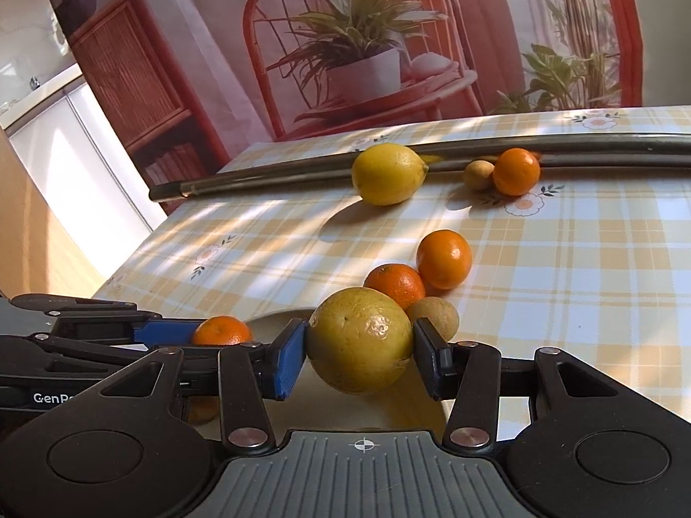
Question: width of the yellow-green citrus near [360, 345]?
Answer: Roughly 3.5 centimetres.

